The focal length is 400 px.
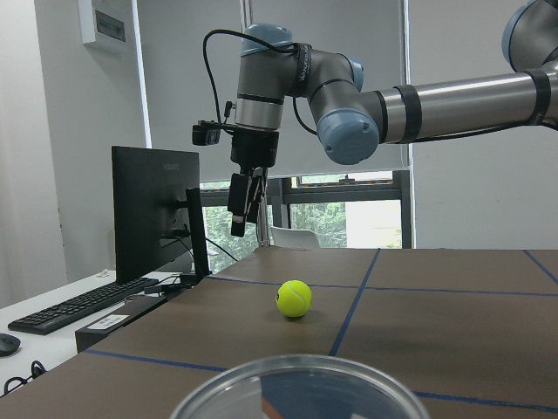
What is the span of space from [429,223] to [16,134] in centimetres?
226.2

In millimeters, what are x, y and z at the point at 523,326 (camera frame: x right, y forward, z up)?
(398, 656, -187)

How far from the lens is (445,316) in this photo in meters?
0.71

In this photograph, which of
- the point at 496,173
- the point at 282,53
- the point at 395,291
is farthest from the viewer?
the point at 496,173

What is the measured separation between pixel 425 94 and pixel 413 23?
1953mm

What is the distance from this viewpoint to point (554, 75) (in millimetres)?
520

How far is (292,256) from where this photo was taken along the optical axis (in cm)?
121.6

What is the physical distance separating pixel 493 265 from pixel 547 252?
0.21 meters

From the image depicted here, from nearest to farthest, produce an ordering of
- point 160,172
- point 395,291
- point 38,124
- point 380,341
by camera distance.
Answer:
point 380,341 → point 395,291 → point 160,172 → point 38,124

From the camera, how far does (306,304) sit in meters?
0.74

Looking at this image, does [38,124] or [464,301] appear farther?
[38,124]

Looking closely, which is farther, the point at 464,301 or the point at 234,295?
the point at 234,295

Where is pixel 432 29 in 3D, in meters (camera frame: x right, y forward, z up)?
(0.827, 2.172, 0.977)

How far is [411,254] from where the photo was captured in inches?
45.53

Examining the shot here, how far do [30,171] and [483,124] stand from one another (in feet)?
7.11

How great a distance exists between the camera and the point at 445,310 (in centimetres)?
74.2

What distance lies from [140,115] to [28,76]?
2.471 ft

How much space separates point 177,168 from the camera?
3.942ft

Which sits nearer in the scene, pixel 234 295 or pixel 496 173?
pixel 234 295

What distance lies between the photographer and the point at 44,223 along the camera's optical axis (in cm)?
206.9

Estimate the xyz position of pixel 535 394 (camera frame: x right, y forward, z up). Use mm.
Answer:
(301, 471, -214)

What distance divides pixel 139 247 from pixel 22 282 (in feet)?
5.22

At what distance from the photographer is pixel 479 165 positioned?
2.20 metres
